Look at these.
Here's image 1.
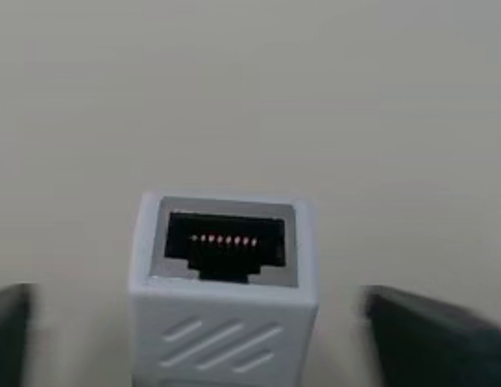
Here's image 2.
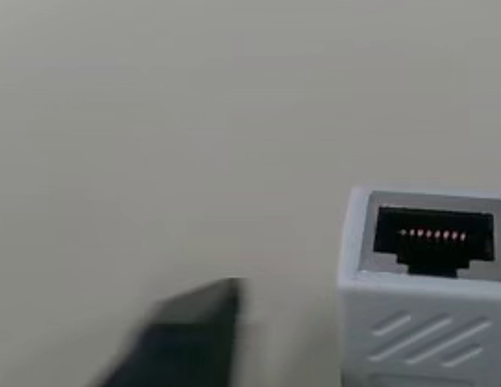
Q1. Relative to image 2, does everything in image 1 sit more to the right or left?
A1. Left

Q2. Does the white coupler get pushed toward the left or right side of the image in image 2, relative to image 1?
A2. Right

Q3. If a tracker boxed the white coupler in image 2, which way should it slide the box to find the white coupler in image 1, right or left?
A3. Left

